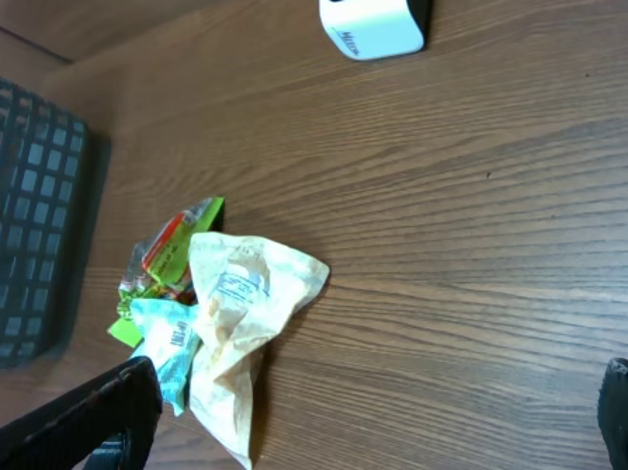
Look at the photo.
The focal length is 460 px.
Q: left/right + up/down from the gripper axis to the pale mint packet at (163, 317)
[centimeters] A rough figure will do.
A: left 20 centimeters, down 20 centimeters
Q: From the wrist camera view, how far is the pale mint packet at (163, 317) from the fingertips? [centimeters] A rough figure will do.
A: 40 centimeters
